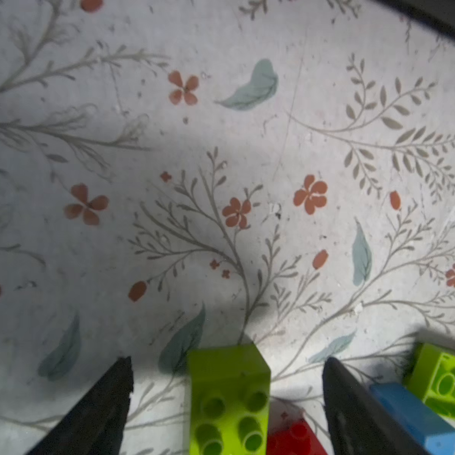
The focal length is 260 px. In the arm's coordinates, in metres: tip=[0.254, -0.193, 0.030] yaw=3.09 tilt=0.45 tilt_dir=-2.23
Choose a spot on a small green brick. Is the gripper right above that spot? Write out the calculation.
Small green brick: at (228, 397)
Going straight down, the gripper lands at: (223, 367)
Gap right in the picture ≈ 0.001 m
Gap up in the picture ≈ -0.010 m
Picture right, in the arm's axes = (cos(yaw), sin(yaw)) = (cos(3.09), sin(3.09)) = (-0.999, 0.052)
Picture up, in the arm's axes = (-sin(yaw), cos(yaw)) = (-0.052, -0.999)
Move = gap right × picture right + gap up × picture up = 0.001 × (-0.999, 0.052) + (-0.010) × (-0.052, -0.999) = (0.000, 0.010) m
Goal = tip + move = (0.254, -0.193) + (0.000, 0.010) = (0.254, -0.183) m
Length of the move = √(0.000² + 0.010²) = 0.010 m
Lined up (within 0.02 m)? 0.010 < 0.02, so yes
